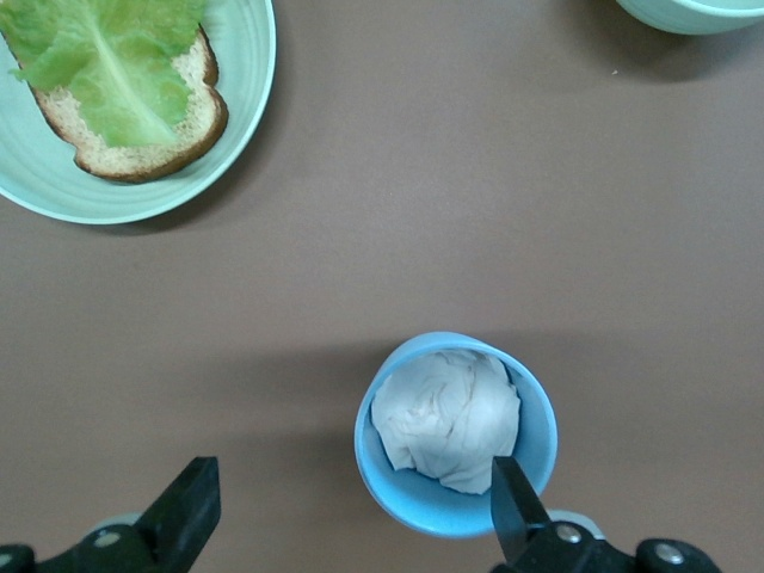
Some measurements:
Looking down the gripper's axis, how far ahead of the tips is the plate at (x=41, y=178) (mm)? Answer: 115 millimeters
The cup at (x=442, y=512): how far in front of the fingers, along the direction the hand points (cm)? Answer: 3 centimeters
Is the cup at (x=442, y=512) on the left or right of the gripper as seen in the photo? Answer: right
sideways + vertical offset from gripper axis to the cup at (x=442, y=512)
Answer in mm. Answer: right 34 millimeters, then down 35 millimeters
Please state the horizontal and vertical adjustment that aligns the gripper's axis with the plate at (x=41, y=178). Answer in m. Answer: left 0.19 meters, then up 0.12 meters
